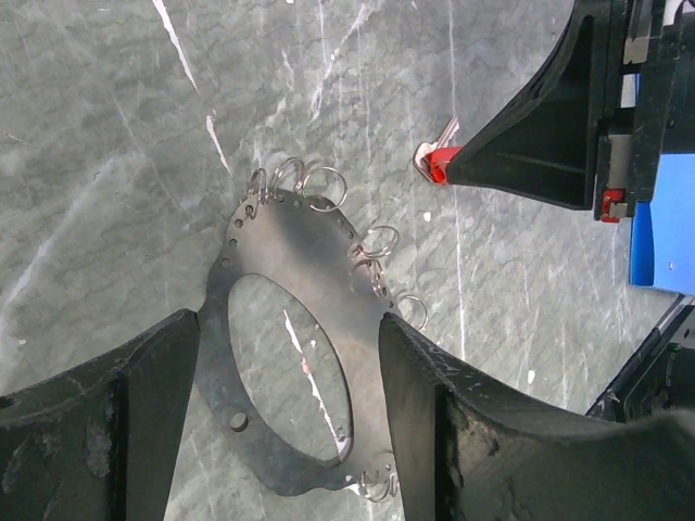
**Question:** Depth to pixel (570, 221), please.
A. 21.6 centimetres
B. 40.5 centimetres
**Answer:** B

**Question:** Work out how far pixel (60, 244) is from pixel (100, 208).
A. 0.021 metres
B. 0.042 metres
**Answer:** A

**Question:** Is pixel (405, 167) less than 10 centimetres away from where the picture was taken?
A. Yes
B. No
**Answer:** B

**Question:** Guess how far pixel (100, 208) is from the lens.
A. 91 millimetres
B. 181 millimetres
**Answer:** B

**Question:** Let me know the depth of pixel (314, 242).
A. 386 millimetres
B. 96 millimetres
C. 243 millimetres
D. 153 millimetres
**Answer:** C

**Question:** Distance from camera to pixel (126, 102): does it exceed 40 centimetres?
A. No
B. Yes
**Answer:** A

